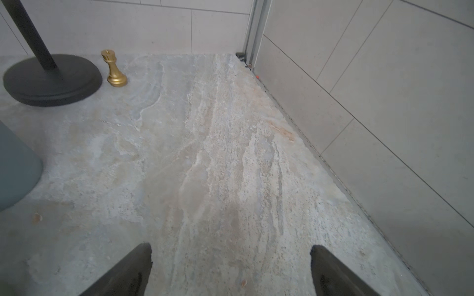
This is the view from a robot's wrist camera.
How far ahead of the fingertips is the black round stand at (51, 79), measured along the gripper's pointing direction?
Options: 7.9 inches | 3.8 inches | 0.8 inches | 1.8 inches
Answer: 7.9 inches
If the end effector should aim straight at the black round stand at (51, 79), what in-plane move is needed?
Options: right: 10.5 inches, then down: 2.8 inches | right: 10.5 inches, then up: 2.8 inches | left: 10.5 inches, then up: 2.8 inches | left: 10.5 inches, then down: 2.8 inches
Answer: left: 10.5 inches, then up: 2.8 inches
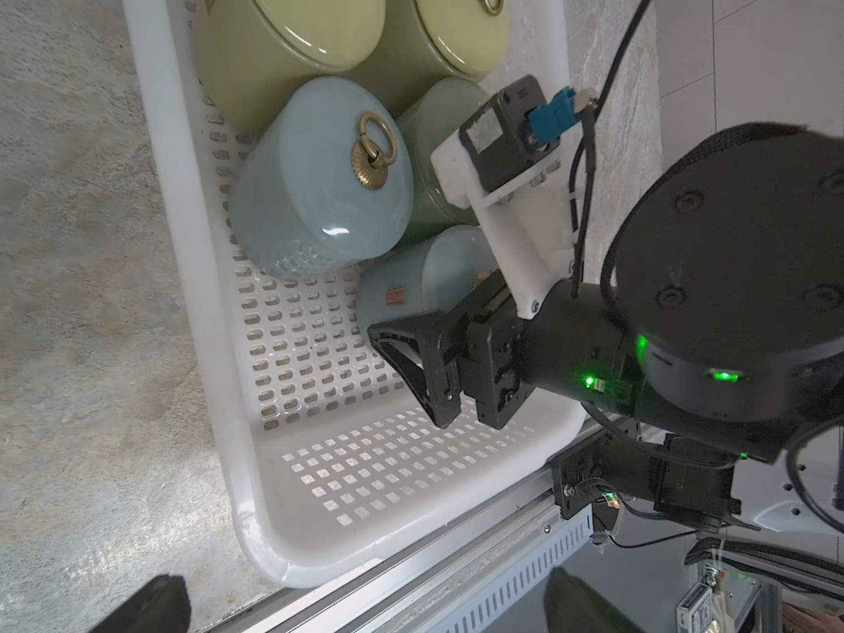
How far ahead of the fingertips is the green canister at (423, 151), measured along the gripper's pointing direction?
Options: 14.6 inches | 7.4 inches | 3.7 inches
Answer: 7.4 inches
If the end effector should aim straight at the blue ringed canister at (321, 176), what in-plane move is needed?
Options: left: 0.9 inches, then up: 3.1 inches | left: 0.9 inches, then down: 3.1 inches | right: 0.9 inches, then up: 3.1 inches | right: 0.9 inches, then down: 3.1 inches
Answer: left: 0.9 inches, then up: 3.1 inches
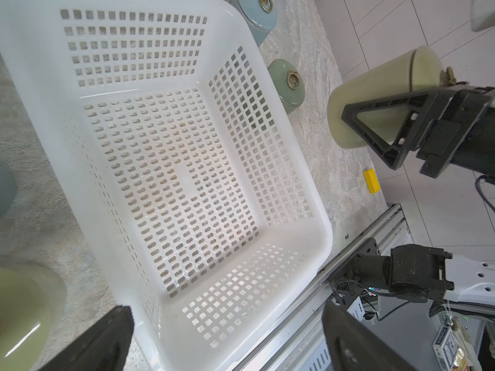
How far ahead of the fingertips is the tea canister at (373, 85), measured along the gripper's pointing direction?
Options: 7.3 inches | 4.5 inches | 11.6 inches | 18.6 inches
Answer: 7.3 inches
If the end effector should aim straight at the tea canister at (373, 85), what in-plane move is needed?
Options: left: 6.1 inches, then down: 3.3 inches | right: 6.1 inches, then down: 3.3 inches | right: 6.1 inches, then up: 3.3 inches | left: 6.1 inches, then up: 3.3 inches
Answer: right: 6.1 inches, then up: 3.3 inches
